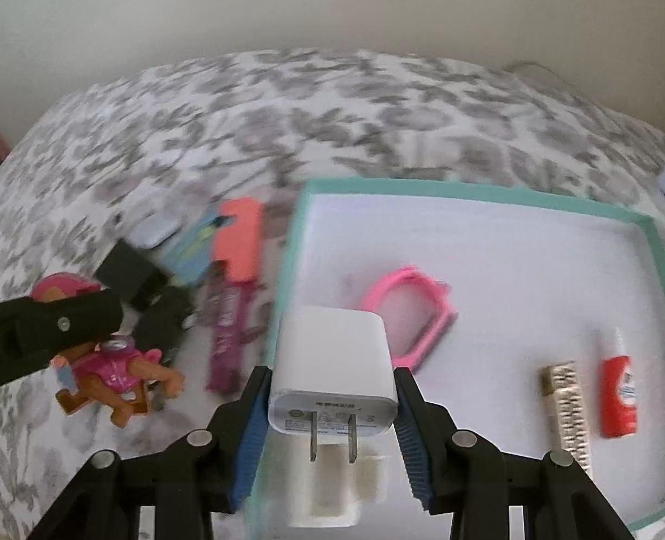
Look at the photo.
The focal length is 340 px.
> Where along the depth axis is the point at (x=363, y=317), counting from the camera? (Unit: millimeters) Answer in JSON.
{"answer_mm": 122}
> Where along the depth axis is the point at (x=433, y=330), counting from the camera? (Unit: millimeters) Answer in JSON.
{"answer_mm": 174}
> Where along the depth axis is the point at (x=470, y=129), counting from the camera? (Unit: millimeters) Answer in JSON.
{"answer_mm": 281}
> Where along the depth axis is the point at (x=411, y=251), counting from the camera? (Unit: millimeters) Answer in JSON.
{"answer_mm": 221}
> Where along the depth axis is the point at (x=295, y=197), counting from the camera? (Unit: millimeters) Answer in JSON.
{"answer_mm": 260}
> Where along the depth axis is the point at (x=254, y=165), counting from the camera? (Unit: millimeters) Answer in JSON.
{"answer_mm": 277}
